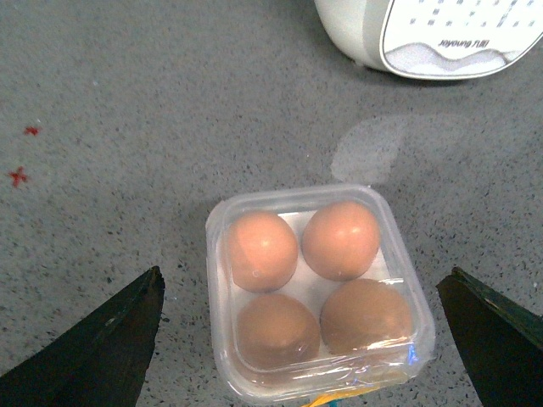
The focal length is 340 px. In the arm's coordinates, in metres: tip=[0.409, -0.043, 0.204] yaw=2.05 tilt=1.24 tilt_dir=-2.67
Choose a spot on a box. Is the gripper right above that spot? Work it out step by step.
Box: at (359, 370)
Going straight down, the gripper lands at: (287, 342)
Error right in the image ≈ 0.031 m
Error up in the image ≈ -0.008 m
Image right, in the arm's axes = (cos(yaw), sin(yaw)) = (cos(2.05), sin(2.05)) = (-0.461, 0.887)
Image up, in the arm's axes = (-sin(yaw), cos(yaw)) = (-0.887, -0.461)
Move = error right × image right + error up × image up = 0.031 × (-0.461, 0.887) + (-0.008) × (-0.887, -0.461) = (-0.007, 0.031) m
Target = tip + move = (0.409, -0.043) + (-0.007, 0.031) = (0.402, -0.012) m
Distance to move = √((-0.007)² + 0.031²) = 0.032 m
Lined up (within 0.02 m)? 0.032 ≥ 0.02, so no
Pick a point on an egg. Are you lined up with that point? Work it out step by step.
Egg: at (342, 236)
Going straight down, the gripper lands at: (287, 342)
Error right in the image ≈ 0.029 m
Error up in the image ≈ 0.053 m
Image right, in the arm's axes = (cos(yaw), sin(yaw)) = (cos(2.05), sin(2.05)) = (-0.461, 0.887)
Image up, in the arm's axes = (-sin(yaw), cos(yaw)) = (-0.887, -0.461)
Move = error right × image right + error up × image up = 0.029 × (-0.461, 0.887) + 0.053 × (-0.887, -0.461) = (-0.060, 0.001) m
Target = tip + move = (0.409, -0.043) + (-0.060, 0.001) = (0.349, -0.042) m
Distance to move = √((-0.060)² + 0.001²) = 0.060 m
Lined up (within 0.02 m)? 0.060 ≥ 0.02, so no
